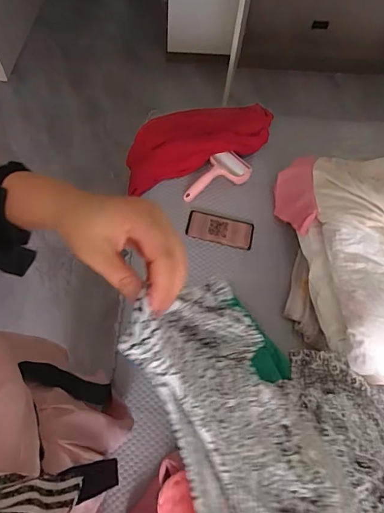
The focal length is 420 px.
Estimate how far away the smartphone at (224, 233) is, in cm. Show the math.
Opposite edges: (186, 222), (253, 237)
Actual size across the view ~ 16.9 cm
Size in the image = sqrt((253 - 186)**2 + (237 - 222)**2) = 69 px
Distance = focal length * actual size / size in the image = 420 * 16.9 / 69 = 102.9 cm
